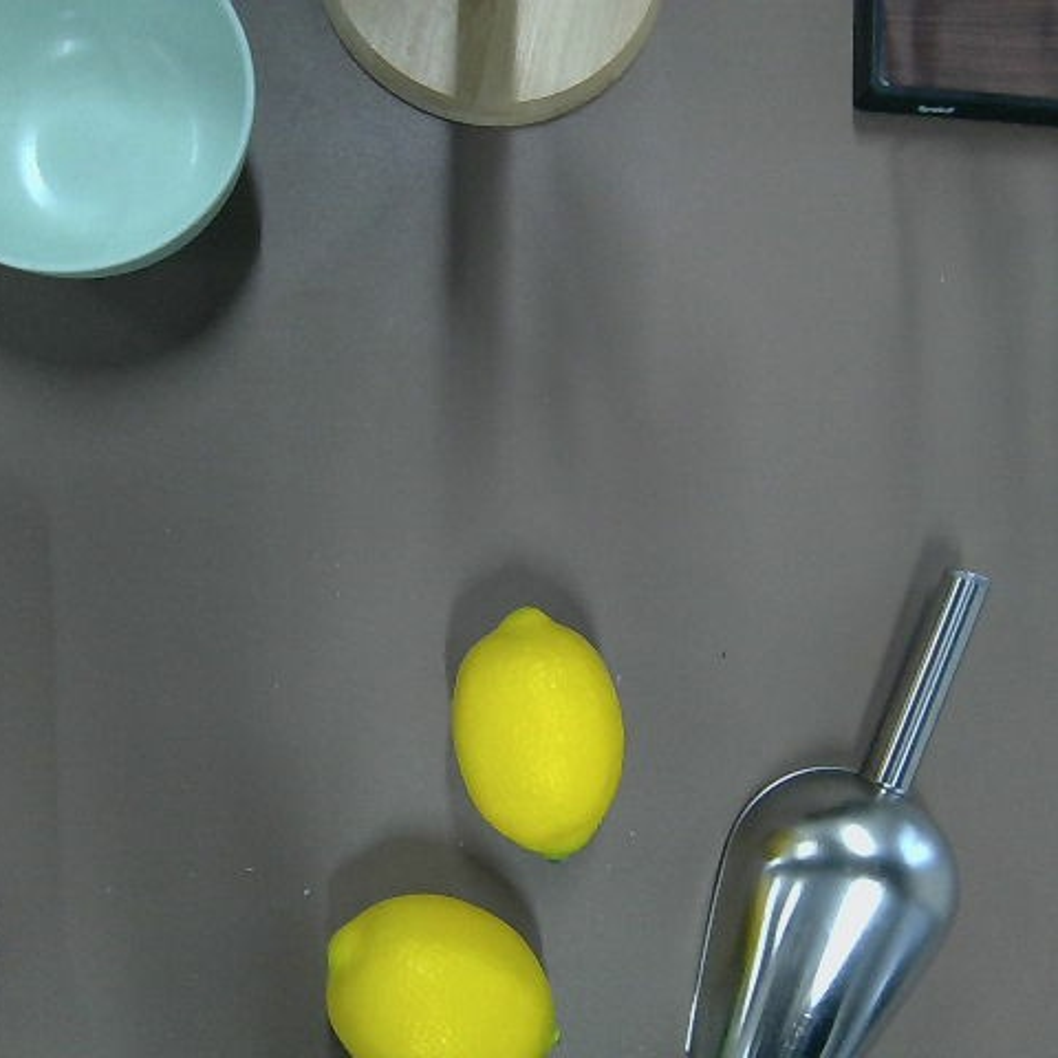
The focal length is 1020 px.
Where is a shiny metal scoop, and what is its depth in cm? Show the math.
Location: (836, 882)
Edge pixels: (752, 800), (940, 834)
Size in the image = √((940 - 752)² + (834 - 800)²) = 191 px
Actual size ≈ 7.5 cm
Depth = focal length × actual size / size in the image = 1020 × 7.5 / 191 = 40.1 cm
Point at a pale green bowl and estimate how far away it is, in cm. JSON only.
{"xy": [67, 137], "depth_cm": 41.1}
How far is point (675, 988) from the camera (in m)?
0.418
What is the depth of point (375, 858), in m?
0.411
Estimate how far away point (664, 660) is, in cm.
42.6
